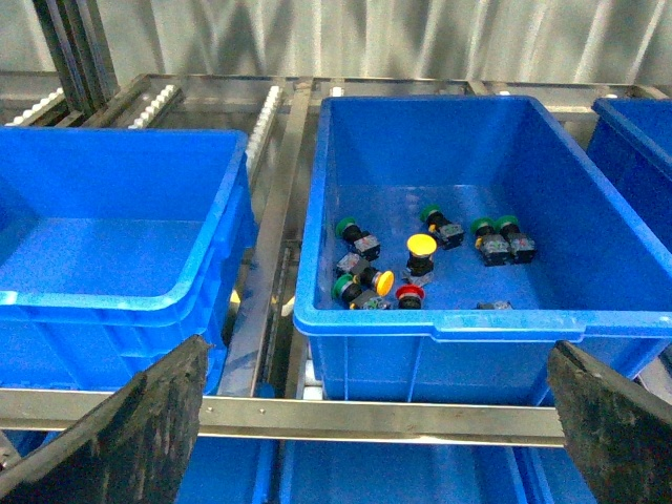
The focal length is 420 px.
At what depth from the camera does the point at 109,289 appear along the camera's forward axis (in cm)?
58.5

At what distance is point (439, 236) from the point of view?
0.66 m

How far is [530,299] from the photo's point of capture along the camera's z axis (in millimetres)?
572

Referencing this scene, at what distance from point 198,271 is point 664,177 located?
635 millimetres

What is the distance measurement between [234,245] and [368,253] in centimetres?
19.4

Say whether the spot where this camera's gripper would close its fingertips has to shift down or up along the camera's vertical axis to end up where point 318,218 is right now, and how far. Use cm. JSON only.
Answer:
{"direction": "up", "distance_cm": 6.4}

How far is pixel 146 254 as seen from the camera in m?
0.64

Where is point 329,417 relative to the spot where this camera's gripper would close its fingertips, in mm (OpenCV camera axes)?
(-15, 139, 320)

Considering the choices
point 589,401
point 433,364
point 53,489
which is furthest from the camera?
point 433,364

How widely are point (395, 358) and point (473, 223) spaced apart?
0.36 meters

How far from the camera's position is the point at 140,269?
2.004ft

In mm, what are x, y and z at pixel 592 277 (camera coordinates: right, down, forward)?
(299, 23, 483)

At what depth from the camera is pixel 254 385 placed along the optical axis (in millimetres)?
428

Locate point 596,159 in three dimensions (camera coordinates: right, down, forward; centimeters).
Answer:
(46.5, -17.6, 73.8)

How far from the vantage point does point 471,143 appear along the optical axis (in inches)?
28.47

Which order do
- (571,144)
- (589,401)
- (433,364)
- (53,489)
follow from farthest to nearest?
(571,144)
(433,364)
(589,401)
(53,489)

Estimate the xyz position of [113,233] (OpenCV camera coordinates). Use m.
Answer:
(-0.355, -0.040, 0.669)

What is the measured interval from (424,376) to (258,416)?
17.2 centimetres

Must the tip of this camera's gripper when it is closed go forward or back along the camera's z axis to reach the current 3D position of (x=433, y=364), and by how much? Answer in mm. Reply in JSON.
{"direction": "forward", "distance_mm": 305}

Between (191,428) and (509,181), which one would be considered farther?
(509,181)

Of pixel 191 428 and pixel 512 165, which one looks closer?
pixel 191 428

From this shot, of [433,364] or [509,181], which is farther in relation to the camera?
[509,181]

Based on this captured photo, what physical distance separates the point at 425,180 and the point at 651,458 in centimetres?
72.9

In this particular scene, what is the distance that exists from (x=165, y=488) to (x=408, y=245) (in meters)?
0.53

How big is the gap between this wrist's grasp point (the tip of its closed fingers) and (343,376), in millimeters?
334

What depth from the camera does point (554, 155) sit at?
0.58 meters

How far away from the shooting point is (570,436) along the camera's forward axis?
9.1 centimetres
